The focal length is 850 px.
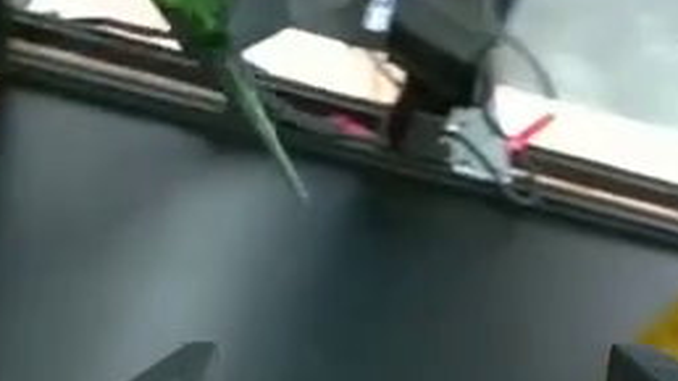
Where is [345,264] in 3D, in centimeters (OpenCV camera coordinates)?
(0.5, 5.6, 64.2)

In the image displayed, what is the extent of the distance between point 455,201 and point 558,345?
0.160m

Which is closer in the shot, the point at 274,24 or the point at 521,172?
the point at 274,24

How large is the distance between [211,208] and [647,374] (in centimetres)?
57.4

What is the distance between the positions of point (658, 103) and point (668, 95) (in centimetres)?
7.1

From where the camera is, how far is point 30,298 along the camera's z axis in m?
0.550

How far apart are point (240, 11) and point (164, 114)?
492 mm

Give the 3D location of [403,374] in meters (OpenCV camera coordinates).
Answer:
(0.044, 0.126, 0.576)

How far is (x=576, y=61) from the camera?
276.5cm

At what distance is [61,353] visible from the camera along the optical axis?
524 mm

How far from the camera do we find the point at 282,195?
0.681m

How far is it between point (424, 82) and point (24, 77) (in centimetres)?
32.7

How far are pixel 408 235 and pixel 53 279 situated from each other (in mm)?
273

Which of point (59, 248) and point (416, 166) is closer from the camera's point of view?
point (59, 248)

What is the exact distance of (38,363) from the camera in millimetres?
515

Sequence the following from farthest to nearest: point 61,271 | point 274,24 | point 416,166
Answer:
point 416,166
point 61,271
point 274,24

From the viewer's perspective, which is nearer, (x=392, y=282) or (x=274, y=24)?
(x=274, y=24)

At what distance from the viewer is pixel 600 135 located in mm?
862

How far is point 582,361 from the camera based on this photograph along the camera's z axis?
626 millimetres

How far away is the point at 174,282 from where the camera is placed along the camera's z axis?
588 millimetres

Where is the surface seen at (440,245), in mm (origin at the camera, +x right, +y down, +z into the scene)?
(81, 45, 684)

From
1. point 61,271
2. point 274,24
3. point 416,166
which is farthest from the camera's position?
point 416,166

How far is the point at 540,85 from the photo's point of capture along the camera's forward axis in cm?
257.9
